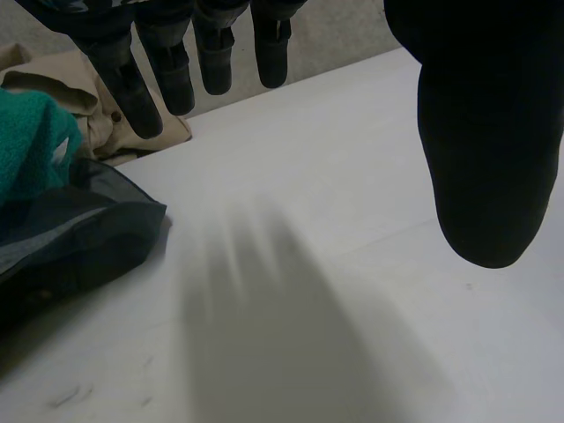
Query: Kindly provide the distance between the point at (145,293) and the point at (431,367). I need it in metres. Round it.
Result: About 0.19 m.
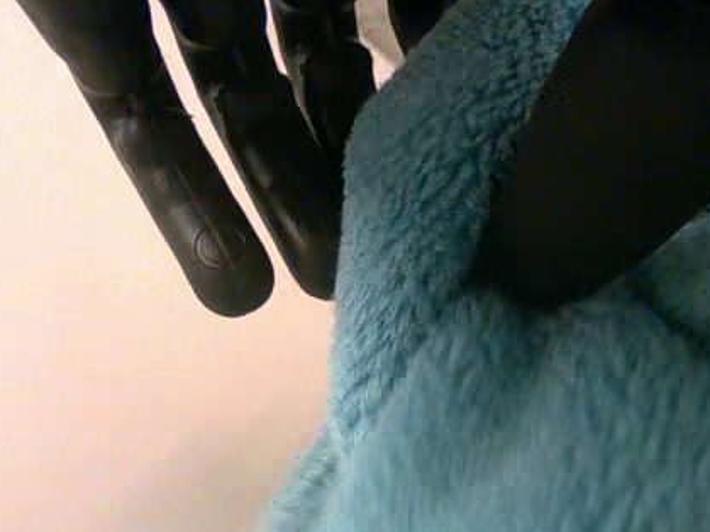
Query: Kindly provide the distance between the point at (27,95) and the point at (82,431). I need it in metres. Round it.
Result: About 0.28 m.
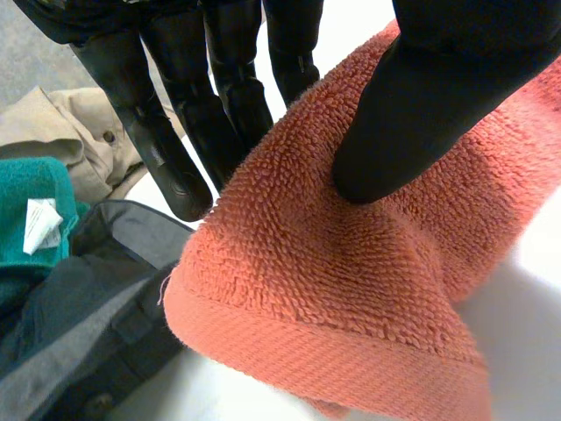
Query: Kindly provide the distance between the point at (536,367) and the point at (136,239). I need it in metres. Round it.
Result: About 0.29 m.
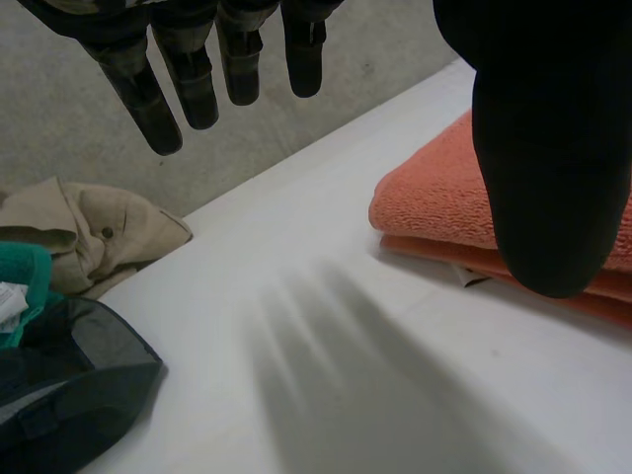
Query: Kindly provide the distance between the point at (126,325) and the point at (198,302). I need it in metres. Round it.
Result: About 0.06 m.
